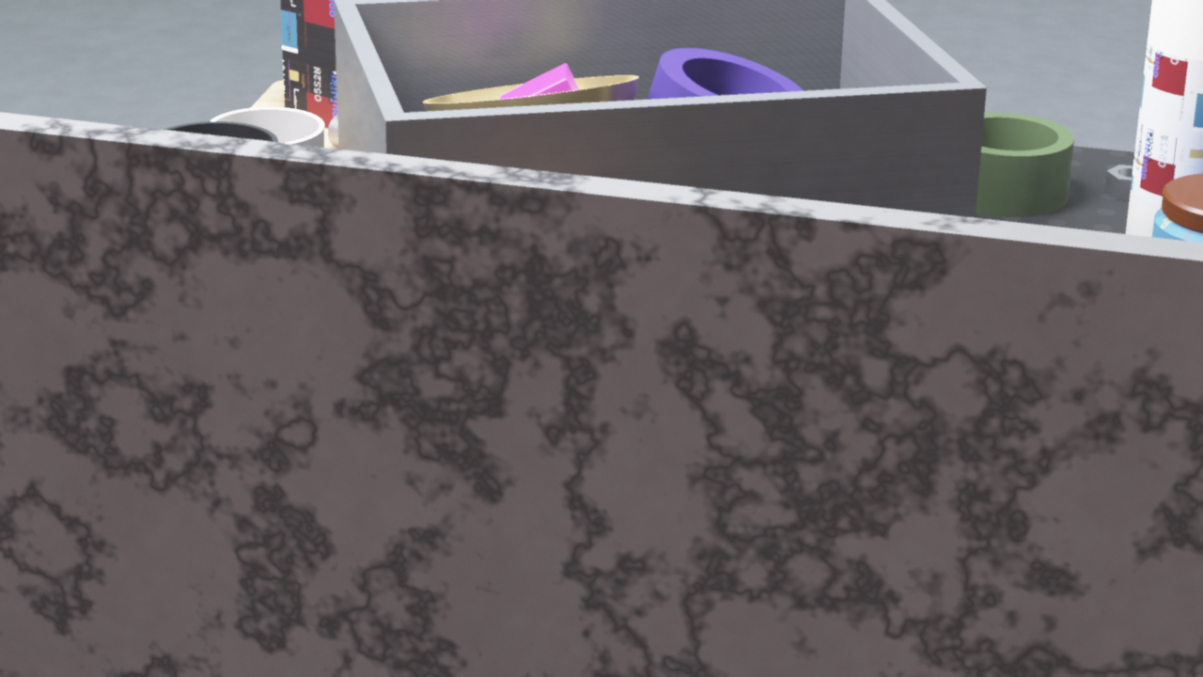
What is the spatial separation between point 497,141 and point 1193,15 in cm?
50.7

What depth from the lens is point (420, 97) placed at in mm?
1692

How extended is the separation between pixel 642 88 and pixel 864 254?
756mm

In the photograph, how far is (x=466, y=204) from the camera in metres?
1.025

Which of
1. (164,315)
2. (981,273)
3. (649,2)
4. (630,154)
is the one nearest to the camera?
(981,273)

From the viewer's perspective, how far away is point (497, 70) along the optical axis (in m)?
1.696

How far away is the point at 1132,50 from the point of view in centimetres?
452.4

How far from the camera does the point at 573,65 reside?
170.7 centimetres

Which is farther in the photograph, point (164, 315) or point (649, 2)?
point (649, 2)

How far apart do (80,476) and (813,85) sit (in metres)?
0.779

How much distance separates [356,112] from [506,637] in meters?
0.563

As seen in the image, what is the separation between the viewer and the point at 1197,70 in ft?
5.389

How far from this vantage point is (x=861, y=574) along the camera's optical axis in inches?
41.22

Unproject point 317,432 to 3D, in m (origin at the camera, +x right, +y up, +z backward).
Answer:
(-0.129, -0.042, -1.090)

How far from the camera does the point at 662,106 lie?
1.467 meters

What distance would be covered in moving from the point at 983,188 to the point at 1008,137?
0.087 metres

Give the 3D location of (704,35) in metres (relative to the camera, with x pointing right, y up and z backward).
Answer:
(0.074, 0.217, -1.719)

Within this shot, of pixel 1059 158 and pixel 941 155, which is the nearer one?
pixel 941 155

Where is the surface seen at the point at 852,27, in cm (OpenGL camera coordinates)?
(18.0, 22.2, -172.0)

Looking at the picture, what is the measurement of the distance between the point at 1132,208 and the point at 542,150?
489mm

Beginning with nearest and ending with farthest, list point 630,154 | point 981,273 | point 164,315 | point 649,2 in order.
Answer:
point 981,273
point 164,315
point 630,154
point 649,2

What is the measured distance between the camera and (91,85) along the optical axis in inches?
166.43

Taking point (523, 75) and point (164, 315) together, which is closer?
point (164, 315)
